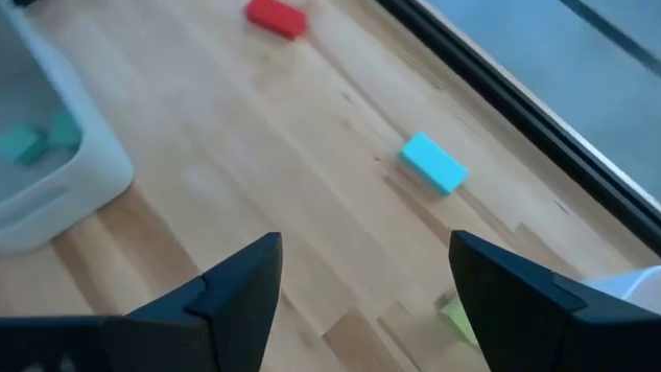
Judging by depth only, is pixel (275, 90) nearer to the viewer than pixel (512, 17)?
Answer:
yep
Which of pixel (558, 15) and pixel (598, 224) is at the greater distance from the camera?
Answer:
pixel (558, 15)
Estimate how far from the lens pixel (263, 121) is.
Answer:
342 mm
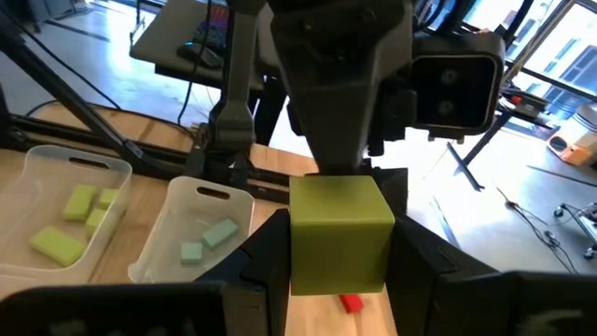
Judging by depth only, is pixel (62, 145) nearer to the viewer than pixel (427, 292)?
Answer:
nope
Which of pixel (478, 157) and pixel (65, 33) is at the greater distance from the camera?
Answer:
pixel (478, 157)
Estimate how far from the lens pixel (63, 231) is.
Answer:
445 mm
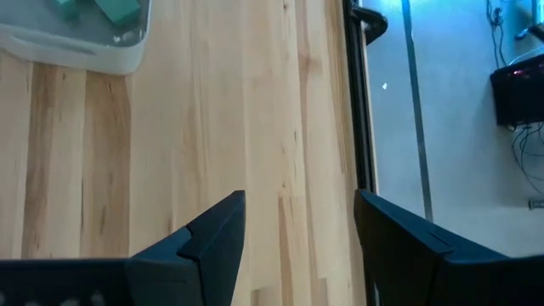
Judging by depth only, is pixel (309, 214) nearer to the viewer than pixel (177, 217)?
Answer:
nope
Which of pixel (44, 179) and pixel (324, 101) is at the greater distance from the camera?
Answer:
pixel (324, 101)
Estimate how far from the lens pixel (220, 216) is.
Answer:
81 mm
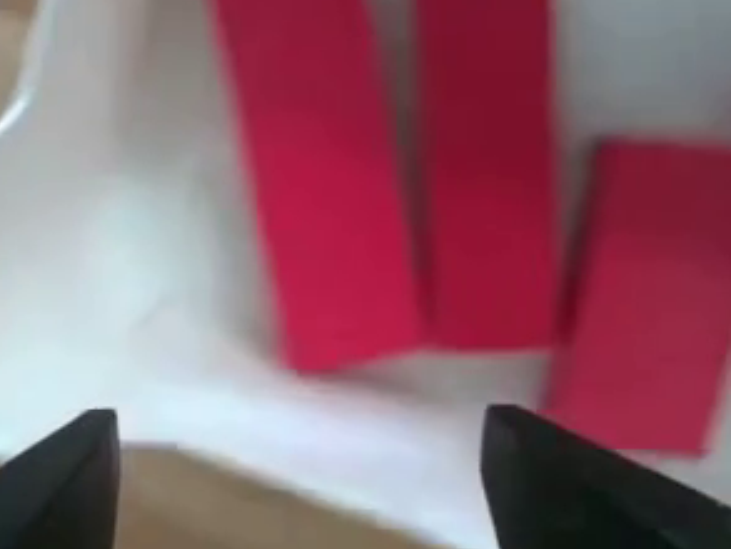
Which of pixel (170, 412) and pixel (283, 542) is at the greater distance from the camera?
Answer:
pixel (283, 542)
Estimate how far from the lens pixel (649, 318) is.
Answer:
166 mm
